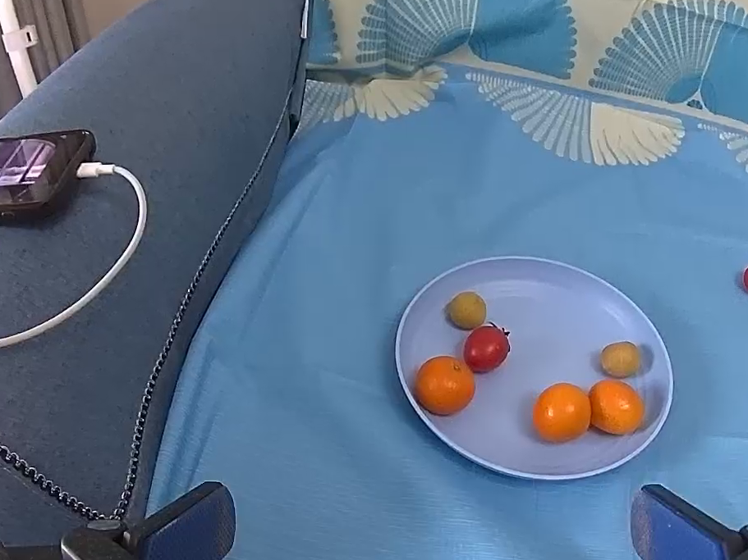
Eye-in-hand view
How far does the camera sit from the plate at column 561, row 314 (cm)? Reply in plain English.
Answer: The camera is separated from the plate at column 561, row 314 by 46.3 cm.
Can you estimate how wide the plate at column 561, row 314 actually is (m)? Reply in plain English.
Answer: The breadth of the plate at column 561, row 314 is about 0.196 m.
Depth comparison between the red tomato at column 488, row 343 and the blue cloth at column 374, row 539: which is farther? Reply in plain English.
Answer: Of the pair the red tomato at column 488, row 343 and the blue cloth at column 374, row 539, the one farther out is the red tomato.
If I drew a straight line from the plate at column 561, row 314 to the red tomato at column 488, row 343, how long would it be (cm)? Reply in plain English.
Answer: Measured point to point, the plate at column 561, row 314 and the red tomato at column 488, row 343 are 7.9 cm apart.
